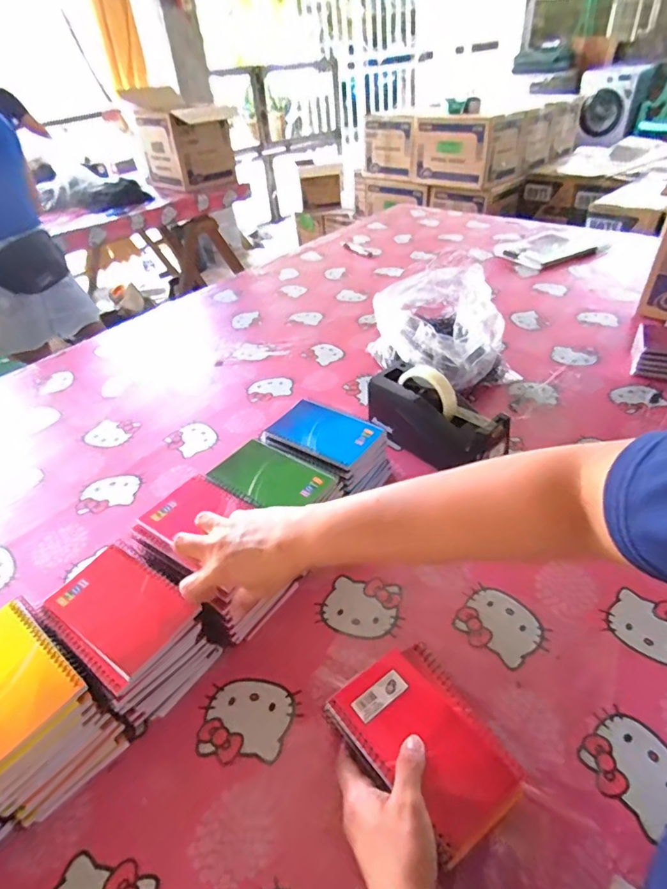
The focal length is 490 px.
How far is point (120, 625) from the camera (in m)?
0.436
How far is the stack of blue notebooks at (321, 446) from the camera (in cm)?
65.3
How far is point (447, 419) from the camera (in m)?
0.639
